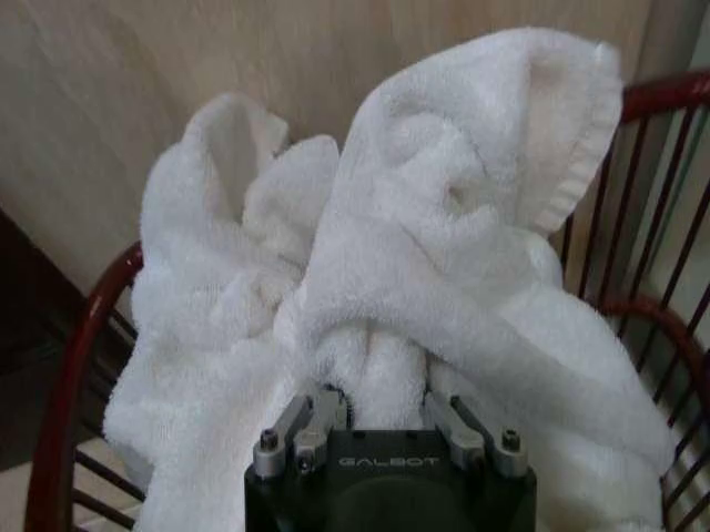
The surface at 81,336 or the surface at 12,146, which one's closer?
surface at 81,336

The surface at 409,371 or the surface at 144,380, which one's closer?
surface at 409,371

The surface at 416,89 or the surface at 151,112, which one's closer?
surface at 416,89

